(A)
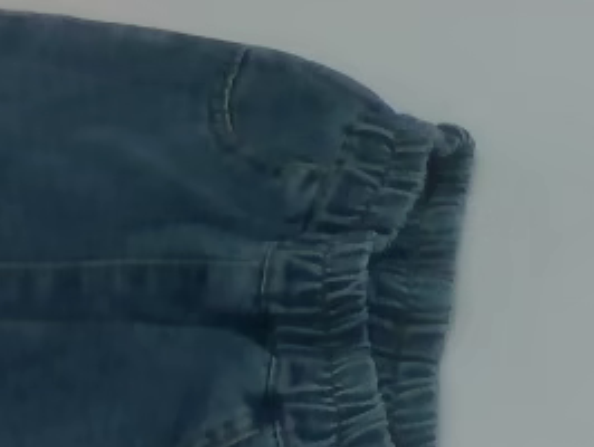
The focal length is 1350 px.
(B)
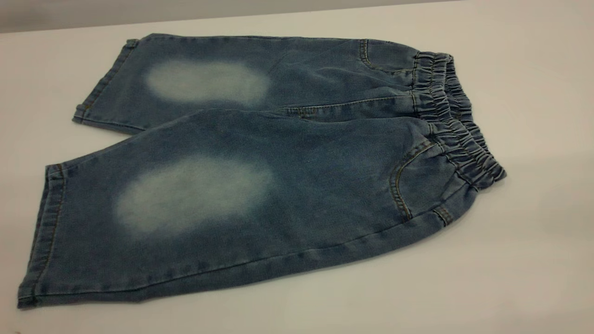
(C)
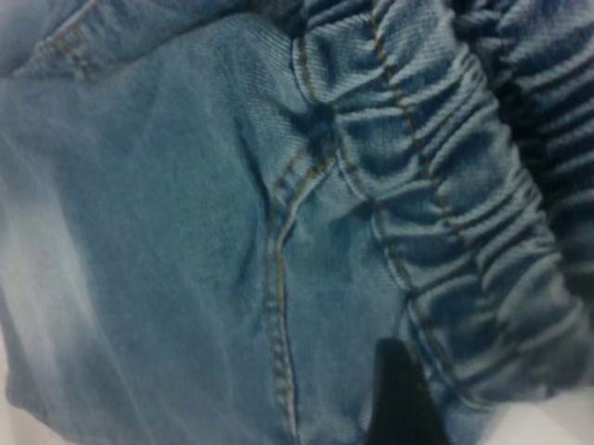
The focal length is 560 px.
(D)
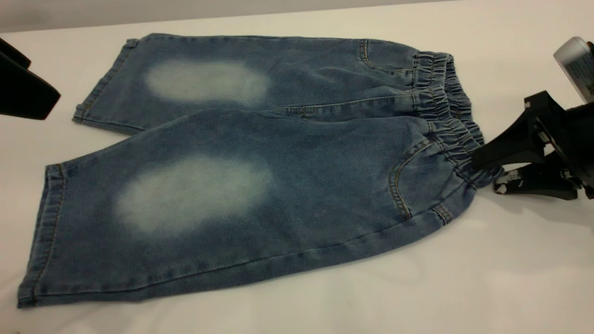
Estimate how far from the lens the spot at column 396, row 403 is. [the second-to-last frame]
The spot at column 396, row 403 sits about 3.8 inches away.
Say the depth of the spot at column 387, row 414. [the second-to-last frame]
It's roughly 3.7 inches from the lens.
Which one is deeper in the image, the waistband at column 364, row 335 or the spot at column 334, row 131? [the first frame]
The spot at column 334, row 131 lies farther out.
